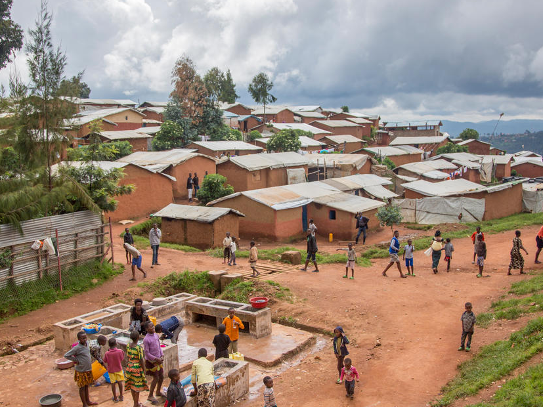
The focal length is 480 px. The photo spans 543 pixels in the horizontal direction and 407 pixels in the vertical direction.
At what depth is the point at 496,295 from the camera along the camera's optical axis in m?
14.5

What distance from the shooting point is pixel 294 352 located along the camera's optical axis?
1198cm

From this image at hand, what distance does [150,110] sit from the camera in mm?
55347

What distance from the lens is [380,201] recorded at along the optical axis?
93.1 ft

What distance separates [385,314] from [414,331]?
49.1 inches

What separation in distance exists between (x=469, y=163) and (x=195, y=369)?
143ft

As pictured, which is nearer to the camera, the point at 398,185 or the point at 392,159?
the point at 398,185

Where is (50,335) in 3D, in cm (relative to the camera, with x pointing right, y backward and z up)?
(-597, -1298, -355)

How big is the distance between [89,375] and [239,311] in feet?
15.7

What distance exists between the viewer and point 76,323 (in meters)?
12.0

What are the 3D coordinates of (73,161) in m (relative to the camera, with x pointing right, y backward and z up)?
(-8.31, -20.13, 1.75)

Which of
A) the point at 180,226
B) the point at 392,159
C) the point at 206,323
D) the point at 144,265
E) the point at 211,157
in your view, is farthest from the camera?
the point at 392,159

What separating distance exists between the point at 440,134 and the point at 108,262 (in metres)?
57.1

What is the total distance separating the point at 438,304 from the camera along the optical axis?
46.7ft

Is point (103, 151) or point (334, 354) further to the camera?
point (103, 151)

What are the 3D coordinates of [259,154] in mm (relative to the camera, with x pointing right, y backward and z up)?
(-959, -37008, 3758)

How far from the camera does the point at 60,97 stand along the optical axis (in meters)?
16.6

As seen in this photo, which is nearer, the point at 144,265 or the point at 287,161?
the point at 144,265

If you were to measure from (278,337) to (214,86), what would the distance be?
4820 cm

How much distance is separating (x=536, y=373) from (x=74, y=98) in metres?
15.9

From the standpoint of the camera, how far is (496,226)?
2698cm

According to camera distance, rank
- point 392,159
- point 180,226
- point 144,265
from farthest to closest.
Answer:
point 392,159
point 180,226
point 144,265

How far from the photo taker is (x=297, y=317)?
557 inches
